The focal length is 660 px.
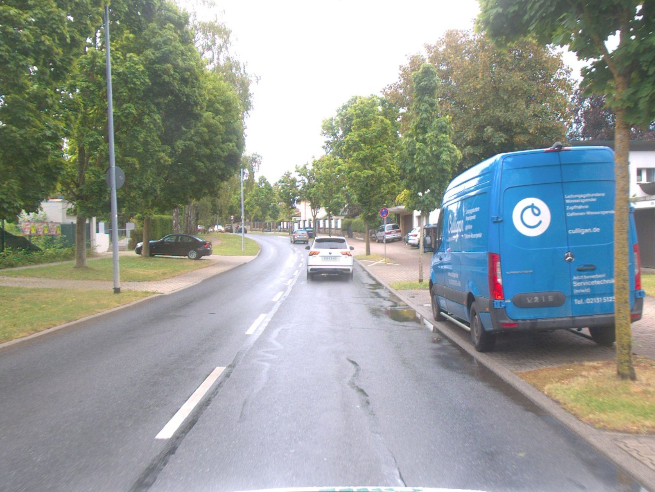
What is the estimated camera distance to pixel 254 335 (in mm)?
11162

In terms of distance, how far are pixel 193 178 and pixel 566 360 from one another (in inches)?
1026

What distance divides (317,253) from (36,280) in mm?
9730

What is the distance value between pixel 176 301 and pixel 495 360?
10.7m

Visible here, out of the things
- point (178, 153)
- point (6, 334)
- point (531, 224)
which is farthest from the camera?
point (178, 153)

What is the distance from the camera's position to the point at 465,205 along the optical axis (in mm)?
10175

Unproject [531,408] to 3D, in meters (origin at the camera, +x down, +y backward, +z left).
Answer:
(1.88, -8.02, -2.49)

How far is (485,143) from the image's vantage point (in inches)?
1280

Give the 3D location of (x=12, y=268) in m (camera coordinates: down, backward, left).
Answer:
(0.90, -27.55, 13.06)

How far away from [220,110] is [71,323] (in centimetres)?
2261

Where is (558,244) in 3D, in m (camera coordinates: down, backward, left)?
(-0.01, -8.24, -2.89)

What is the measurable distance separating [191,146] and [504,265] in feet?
82.0

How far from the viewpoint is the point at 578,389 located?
658cm

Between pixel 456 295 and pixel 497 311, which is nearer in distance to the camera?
pixel 497 311

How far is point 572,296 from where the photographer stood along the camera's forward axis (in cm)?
820

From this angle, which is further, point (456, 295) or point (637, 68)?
point (456, 295)

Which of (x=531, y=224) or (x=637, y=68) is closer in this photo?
(x=637, y=68)

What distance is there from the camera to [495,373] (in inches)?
312

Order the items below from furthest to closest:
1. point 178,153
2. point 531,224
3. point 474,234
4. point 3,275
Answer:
point 178,153 > point 3,275 > point 474,234 > point 531,224

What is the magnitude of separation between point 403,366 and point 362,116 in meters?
37.5

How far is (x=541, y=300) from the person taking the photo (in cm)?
818

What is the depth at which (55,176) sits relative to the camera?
53.5 ft

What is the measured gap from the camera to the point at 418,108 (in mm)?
22052
